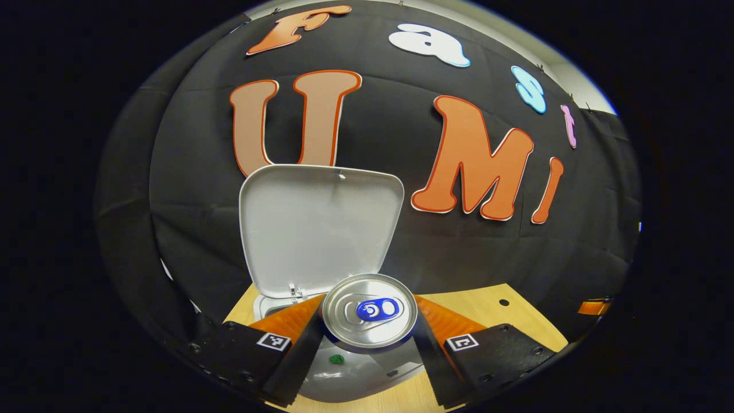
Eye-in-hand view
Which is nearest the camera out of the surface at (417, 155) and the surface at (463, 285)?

the surface at (417, 155)

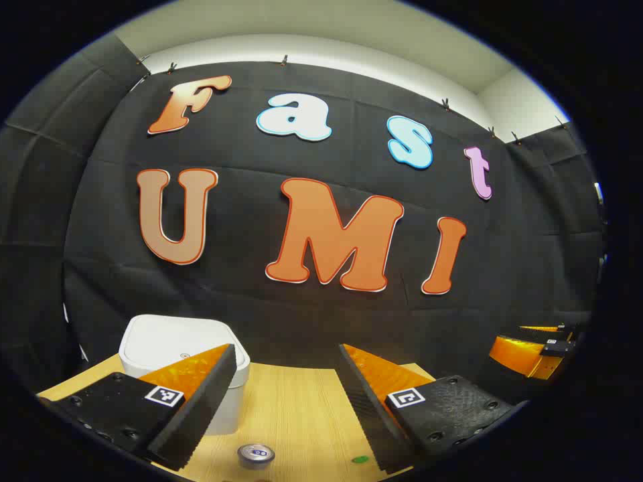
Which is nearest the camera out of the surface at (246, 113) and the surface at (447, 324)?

the surface at (246, 113)

